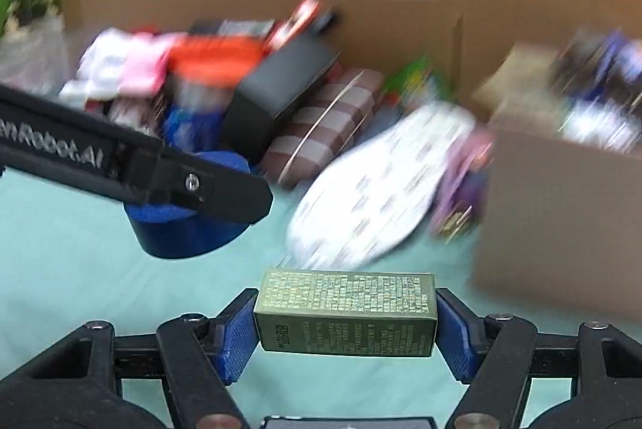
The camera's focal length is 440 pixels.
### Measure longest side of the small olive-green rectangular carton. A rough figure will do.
5 cm

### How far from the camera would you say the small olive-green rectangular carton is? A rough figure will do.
12 cm

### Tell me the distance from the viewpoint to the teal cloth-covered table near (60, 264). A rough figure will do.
28 cm

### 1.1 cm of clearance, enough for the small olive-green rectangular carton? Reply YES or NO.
NO

